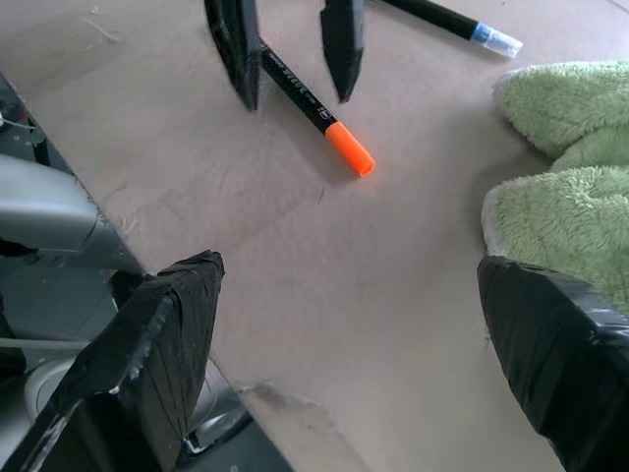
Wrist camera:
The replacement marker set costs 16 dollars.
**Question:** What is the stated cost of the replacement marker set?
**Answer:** The stated cost of the replacement marker set is 16 dollars.

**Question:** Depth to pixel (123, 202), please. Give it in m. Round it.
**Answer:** 0.19 m

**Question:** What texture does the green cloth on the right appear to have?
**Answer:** The green cloth appears to have a soft, fluffy texture.

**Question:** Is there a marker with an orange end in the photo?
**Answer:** Yes, a marker with an orange end is visible.

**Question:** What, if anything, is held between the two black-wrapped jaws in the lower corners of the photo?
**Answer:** Nothing is held between the two black-wrapped jaws.

